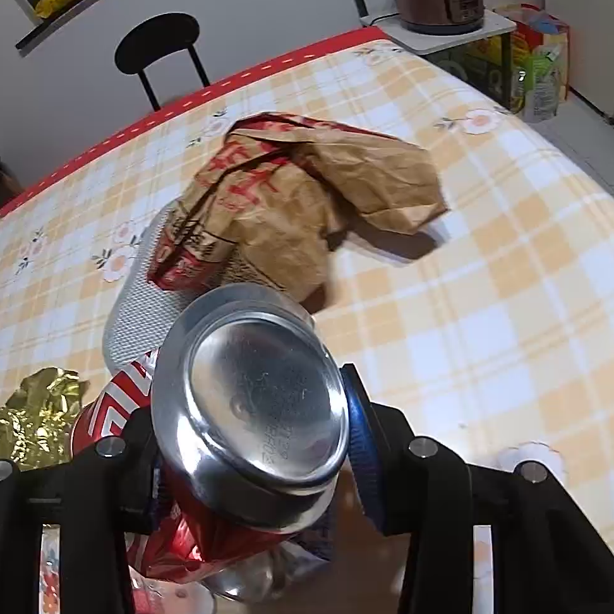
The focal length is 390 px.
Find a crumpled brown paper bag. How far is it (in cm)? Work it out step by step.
Location: (317, 194)
Edge pixels: (180, 194), (420, 231)
Span in pixels = sqrt((420 - 180)^2 + (231 - 194)^2) = 243 px
Physical span: about 13.4 cm
Distance = focal length * physical span / span in pixels = 390 * 13.4 / 243 = 21.5 cm
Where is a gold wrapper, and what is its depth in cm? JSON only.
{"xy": [38, 415], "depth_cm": 24.4}
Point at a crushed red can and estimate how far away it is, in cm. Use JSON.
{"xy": [247, 391], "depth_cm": 8.8}
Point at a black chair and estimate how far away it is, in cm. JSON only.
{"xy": [158, 42], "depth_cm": 82.0}
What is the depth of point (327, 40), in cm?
42.3
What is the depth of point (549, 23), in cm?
92.7
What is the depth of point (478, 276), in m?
0.189
